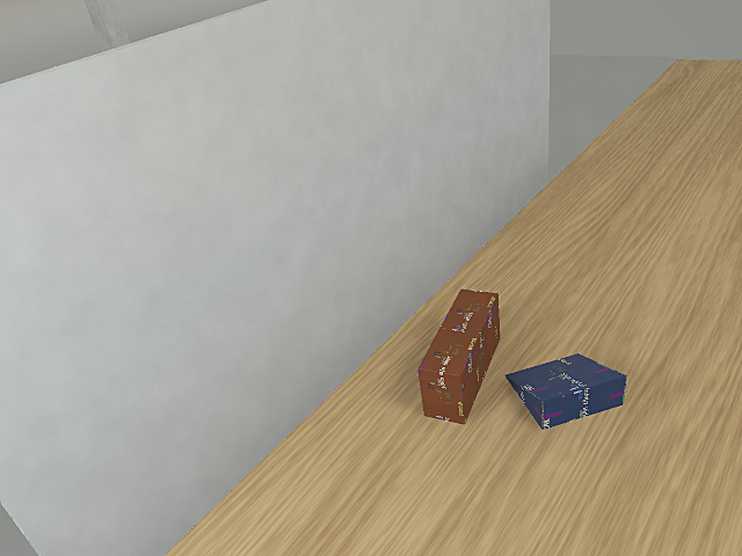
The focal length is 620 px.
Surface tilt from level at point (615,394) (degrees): 90
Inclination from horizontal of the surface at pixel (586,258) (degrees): 0
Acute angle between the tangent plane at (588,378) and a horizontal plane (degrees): 24
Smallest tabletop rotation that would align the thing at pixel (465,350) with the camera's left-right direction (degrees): 66
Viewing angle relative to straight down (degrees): 58
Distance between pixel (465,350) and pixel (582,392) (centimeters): 10.8
